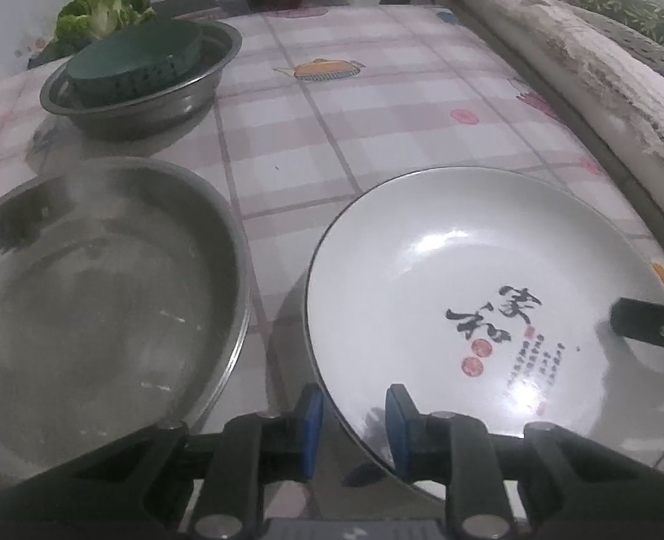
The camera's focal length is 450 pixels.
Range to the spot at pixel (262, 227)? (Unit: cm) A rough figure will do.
Estimated at 26cm.

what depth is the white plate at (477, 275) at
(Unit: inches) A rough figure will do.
The depth is 8in.

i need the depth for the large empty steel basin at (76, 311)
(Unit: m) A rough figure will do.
The depth is 0.21m.

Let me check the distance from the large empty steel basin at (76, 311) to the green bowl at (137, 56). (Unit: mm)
About 204mm.

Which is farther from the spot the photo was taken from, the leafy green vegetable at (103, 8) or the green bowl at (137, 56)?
That would be the leafy green vegetable.

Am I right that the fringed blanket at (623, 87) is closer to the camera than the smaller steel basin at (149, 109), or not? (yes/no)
no

